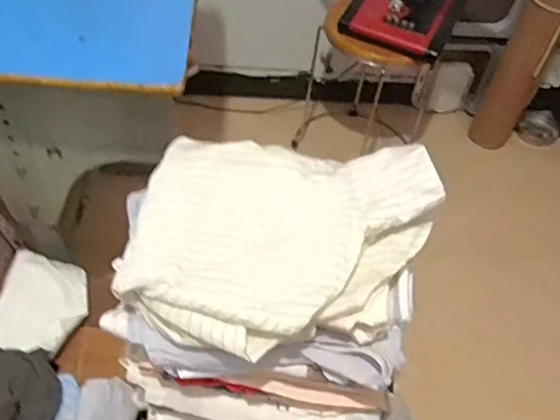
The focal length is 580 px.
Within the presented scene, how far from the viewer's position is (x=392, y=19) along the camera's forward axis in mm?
1408

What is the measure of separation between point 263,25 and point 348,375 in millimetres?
1433

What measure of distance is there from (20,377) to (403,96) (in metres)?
1.53

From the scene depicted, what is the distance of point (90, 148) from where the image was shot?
903mm

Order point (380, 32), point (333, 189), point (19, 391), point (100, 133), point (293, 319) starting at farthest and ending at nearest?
point (380, 32) > point (100, 133) > point (19, 391) > point (333, 189) > point (293, 319)

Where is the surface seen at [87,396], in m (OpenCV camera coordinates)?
(-0.247, 0.238, 0.744)

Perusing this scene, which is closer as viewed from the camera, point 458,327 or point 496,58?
point 458,327

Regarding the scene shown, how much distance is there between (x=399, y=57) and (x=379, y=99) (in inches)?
20.91

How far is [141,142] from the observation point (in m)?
0.90

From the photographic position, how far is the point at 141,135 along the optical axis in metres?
0.89

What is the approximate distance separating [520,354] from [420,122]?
2.667 ft

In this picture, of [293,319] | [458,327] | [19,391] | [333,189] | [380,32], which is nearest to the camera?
[293,319]

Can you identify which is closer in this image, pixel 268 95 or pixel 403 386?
pixel 403 386

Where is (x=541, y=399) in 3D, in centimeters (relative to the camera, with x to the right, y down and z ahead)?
(66.0, 47.8, 147.1)

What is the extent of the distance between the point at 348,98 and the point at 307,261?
56.24 inches

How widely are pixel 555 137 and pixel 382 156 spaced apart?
5.411 ft

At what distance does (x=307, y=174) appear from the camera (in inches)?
25.58

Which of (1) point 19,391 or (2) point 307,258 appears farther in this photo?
(1) point 19,391

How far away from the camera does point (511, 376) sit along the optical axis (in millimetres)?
1503

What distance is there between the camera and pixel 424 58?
4.592 feet

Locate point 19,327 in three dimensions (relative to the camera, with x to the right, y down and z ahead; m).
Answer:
(-0.381, 0.172, 0.851)

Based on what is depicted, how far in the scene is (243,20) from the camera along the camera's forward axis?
181.1 cm

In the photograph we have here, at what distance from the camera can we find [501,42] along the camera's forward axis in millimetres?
1776
